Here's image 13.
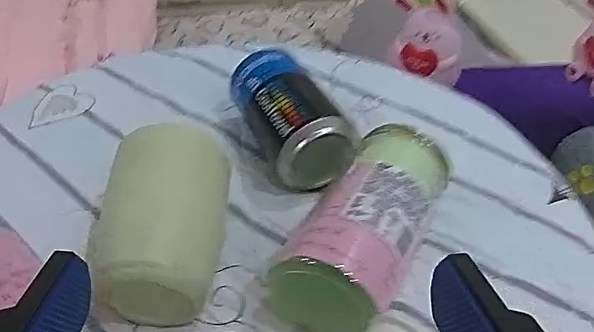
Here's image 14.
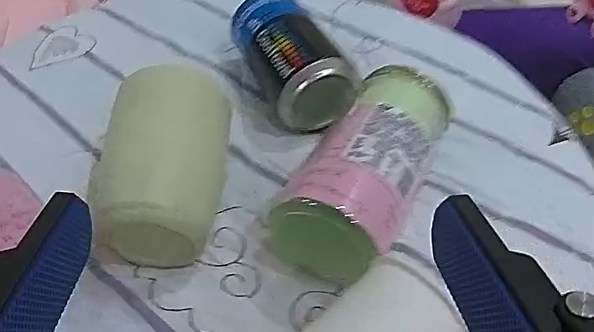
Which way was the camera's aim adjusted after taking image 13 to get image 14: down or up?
down

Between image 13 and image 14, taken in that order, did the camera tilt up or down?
down

